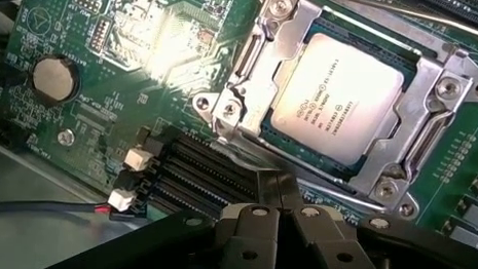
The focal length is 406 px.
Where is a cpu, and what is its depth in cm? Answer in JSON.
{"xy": [337, 98], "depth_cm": 15.4}
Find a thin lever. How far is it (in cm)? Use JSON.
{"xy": [452, 21], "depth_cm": 14.5}
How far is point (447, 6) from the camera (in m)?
0.146
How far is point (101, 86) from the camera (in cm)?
18.2
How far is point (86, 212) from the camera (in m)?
0.176
